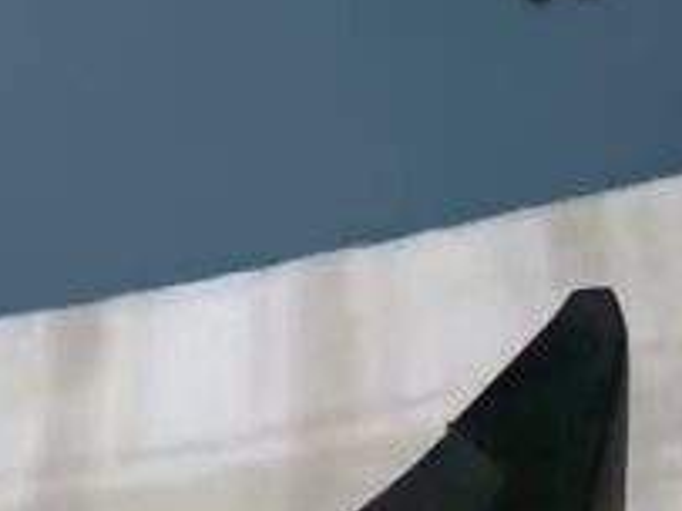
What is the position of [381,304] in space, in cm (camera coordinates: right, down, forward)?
(1.4, 1.5, 35.7)

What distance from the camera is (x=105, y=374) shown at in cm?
38.6

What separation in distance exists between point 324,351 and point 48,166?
172mm

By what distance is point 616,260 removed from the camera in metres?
0.333

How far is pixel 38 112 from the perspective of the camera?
491 millimetres

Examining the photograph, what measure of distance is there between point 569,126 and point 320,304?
10.9 centimetres

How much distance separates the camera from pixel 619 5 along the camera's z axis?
41.6 cm

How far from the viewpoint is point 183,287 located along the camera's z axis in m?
0.397

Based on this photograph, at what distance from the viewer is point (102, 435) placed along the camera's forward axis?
37.0 cm

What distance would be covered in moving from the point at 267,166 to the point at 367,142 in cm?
4.0

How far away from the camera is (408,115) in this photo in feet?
1.368

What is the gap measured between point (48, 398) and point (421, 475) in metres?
0.335

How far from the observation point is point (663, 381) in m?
0.304

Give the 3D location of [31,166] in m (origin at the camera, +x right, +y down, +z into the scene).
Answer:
(-0.121, -0.037, 0.471)

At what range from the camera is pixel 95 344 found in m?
0.395

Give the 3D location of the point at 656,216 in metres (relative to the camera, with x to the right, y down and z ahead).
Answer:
(0.102, -0.012, 0.340)
